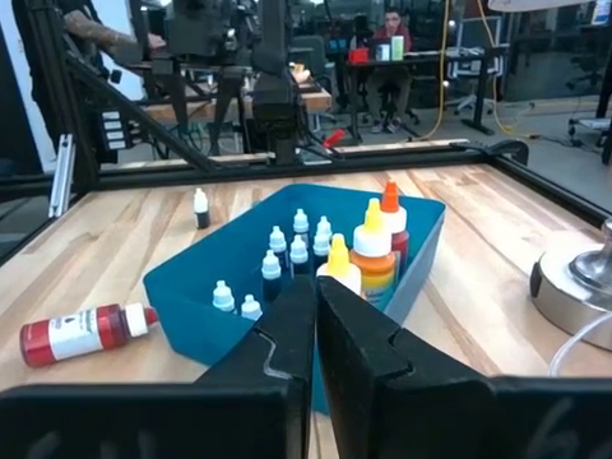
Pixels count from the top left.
i need the depth for pixel (x=78, y=366) roughly 32.8 centimeters
Of the two, pixel (x=250, y=241) and pixel (x=75, y=351), which one is farther back? pixel (x=250, y=241)
What's the distance from my viewpoint to pixel (x=259, y=332)? roughly 7.5 centimeters
I'd like the distance from the camera to pixel (x=481, y=241). roughly 49.4 centimeters
Can you tell how far pixel (x=388, y=176) is from the camera? roughly 72.5 centimeters
Distance of pixel (x=259, y=332) relative to pixel (x=78, y=366)? roughly 32.2 centimeters
